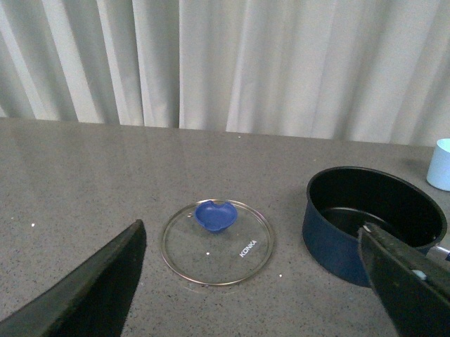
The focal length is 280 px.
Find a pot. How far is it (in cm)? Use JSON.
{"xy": [349, 196], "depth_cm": 46.3}
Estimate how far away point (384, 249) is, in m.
0.084
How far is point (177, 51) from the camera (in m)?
0.668
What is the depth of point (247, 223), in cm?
45.0
